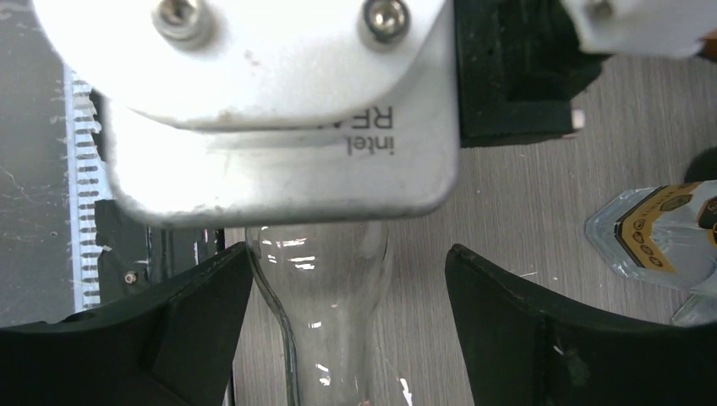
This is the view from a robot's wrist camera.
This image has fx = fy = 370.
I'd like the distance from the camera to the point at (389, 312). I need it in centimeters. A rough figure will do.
32 cm
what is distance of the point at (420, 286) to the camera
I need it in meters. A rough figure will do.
0.32 m
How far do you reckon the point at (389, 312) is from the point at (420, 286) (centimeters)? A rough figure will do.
4 cm
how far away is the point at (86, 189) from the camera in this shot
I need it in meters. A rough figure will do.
0.32 m
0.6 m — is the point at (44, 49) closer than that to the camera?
yes
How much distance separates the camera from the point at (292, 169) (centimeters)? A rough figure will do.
4 cm
